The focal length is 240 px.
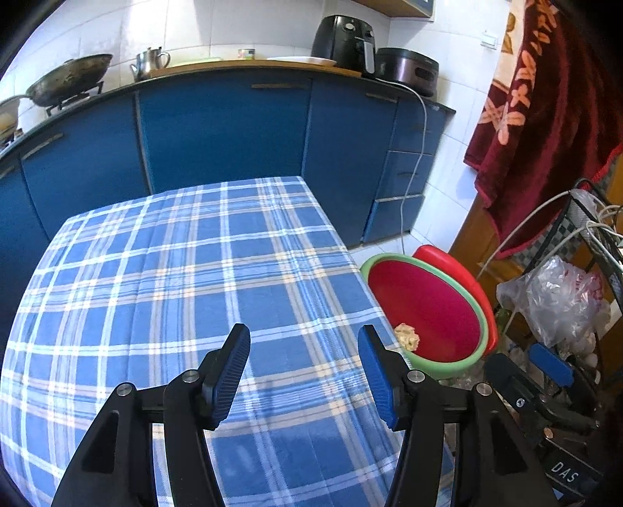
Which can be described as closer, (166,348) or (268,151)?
(166,348)

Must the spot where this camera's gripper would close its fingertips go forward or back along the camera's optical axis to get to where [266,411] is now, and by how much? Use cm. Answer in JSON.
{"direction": "forward", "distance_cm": 4.0}

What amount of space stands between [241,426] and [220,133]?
622 millimetres

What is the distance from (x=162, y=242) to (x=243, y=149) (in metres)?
0.412

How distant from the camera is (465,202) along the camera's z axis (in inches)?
38.50

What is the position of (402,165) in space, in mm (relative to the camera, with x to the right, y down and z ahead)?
(427, -450, 945)

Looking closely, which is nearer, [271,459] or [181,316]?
[271,459]

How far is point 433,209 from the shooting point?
3.808 ft

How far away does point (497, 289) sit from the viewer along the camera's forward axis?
454 millimetres

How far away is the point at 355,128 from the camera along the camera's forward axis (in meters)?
0.714

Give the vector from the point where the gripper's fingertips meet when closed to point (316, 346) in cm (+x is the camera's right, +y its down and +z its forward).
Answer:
(1.0, 4.1, 8.9)

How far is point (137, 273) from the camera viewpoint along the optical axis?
0.255 metres

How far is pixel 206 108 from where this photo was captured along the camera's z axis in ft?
1.517

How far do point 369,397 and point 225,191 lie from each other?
1.296ft

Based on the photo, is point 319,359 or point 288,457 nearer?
point 288,457

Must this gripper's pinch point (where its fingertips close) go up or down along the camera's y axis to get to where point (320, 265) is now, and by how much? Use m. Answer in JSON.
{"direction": "up", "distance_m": 0.035}

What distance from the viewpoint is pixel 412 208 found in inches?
47.00

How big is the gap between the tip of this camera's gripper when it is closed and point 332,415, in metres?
0.101

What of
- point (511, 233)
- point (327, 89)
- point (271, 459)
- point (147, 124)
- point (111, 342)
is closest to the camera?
point (271, 459)

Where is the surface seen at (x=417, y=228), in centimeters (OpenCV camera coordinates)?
(65.7, -22.4, 130.1)

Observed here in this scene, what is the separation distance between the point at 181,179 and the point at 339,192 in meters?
0.570

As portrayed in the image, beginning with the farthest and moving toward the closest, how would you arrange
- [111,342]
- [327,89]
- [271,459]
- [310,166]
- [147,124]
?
1. [310,166]
2. [327,89]
3. [147,124]
4. [111,342]
5. [271,459]

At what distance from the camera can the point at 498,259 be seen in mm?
778

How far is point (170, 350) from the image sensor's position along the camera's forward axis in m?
0.196

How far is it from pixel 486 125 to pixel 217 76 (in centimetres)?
94.0

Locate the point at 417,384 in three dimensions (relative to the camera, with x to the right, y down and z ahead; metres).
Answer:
(0.039, 0.042, 0.071)

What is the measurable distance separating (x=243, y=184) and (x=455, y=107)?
1.096 meters
